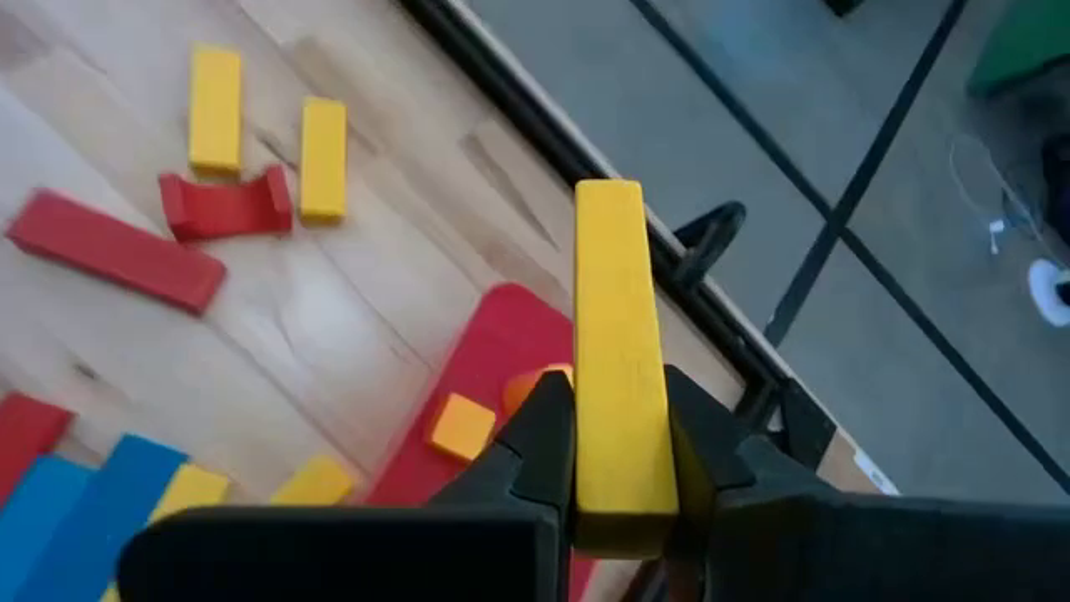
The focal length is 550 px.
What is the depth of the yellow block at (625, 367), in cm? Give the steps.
True span ≈ 1.5 cm
Edge pixels: (573, 369), (662, 367)
Apparent span = sqrt((662 - 573)^2 + (369 - 367)^2) = 89 px
Distance from the camera = focal length * true span / apparent span = 550 * 1.5 / 89 = 9.3 cm
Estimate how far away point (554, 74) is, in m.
1.565
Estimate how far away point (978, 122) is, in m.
2.526
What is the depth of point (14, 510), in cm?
23.8
